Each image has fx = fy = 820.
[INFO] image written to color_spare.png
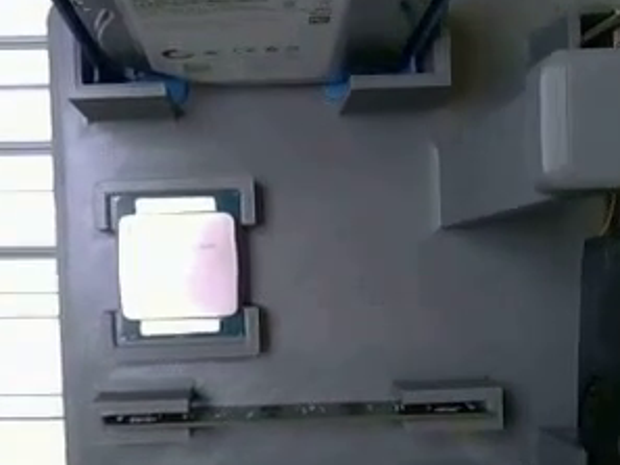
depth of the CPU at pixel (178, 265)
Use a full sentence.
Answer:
The CPU at pixel (178, 265) has a depth from the camera of 29.3 centimetres.
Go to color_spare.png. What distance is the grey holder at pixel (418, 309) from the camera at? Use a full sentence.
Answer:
Along the camera's viewing axis, the grey holder at pixel (418, 309) is 31.2 centimetres out.
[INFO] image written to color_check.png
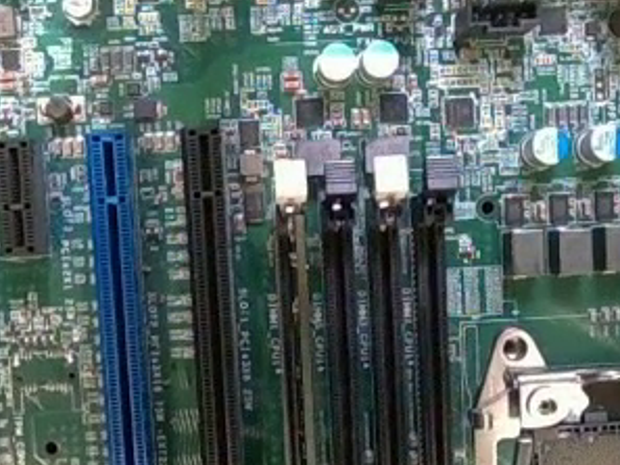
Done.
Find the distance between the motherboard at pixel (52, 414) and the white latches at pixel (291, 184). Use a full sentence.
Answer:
The distance from the motherboard at pixel (52, 414) to the white latches at pixel (291, 184) is 7.7 centimetres.
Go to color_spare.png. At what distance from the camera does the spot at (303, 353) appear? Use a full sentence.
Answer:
The spot at (303, 353) is at a depth of 30.9 centimetres.
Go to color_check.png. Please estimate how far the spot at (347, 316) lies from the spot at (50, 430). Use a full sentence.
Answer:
Taking depth into account, the spot at (347, 316) and the spot at (50, 430) are 7.4 centimetres apart.
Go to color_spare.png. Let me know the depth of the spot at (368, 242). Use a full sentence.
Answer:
The camera depth at the spot at (368, 242) is 31.3 centimetres.
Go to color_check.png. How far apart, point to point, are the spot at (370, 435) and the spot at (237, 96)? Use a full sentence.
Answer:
From the spot at (370, 435) to the spot at (237, 96) it is 8.3 centimetres.
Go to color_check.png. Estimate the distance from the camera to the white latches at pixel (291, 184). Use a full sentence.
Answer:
The depth of the white latches at pixel (291, 184) is 17.1 centimetres.
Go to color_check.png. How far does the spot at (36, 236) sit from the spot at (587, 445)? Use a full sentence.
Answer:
The 3D distance between the spot at (587, 445) and the spot at (36, 236) comes to 13.5 centimetres.
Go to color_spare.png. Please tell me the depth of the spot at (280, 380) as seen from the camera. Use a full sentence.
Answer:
The estimated depth of the spot at (280, 380) from the camera is 30.8 centimetres.
